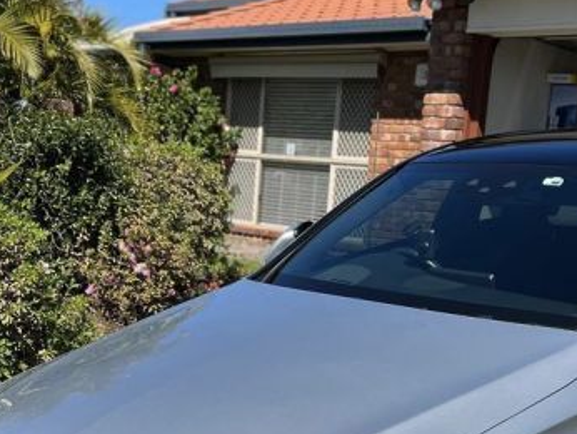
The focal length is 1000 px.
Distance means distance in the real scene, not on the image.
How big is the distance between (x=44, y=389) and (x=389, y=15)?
27.1 ft

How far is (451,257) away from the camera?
3.51m

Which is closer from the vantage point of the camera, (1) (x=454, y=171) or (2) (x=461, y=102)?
(1) (x=454, y=171)

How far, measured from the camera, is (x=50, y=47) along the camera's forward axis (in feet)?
27.9

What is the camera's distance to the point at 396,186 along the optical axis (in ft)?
13.5

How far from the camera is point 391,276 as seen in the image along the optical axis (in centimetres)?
350

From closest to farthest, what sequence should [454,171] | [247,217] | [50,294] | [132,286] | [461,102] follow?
1. [454,171]
2. [50,294]
3. [132,286]
4. [461,102]
5. [247,217]

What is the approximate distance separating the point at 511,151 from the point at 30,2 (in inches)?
231

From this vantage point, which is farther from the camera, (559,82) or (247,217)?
(247,217)

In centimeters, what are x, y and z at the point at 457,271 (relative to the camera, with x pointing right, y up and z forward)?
(58, -18, 341)

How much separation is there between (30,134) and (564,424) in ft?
16.6

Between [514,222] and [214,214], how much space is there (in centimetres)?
417

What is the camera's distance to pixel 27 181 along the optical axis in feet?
22.3

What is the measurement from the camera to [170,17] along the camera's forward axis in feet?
52.6

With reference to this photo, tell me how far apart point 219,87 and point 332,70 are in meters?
2.07

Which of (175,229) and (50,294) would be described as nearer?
(50,294)

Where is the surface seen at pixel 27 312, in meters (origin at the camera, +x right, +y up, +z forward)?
(-1.37, -0.51, 5.38)

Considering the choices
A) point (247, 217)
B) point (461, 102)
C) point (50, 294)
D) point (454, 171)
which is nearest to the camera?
point (454, 171)

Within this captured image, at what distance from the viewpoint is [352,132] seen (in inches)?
465

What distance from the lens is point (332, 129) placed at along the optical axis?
12013 mm

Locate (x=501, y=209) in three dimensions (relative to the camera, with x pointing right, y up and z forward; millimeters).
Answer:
(767, 28, 3600)

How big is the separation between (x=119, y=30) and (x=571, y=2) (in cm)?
524

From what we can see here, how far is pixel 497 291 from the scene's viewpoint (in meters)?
3.20
